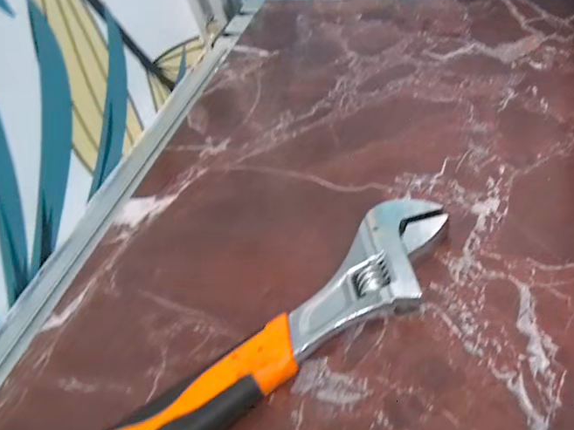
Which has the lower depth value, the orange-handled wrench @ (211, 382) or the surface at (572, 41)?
Looks like the orange-handled wrench @ (211, 382).

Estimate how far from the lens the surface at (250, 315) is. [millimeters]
Close to 272 millimeters.

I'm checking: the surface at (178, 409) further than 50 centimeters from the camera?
No

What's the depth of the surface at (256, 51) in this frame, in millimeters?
423 millimeters or so.

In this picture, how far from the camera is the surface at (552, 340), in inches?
Depth: 8.4 inches.

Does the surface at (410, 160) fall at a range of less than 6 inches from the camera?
No

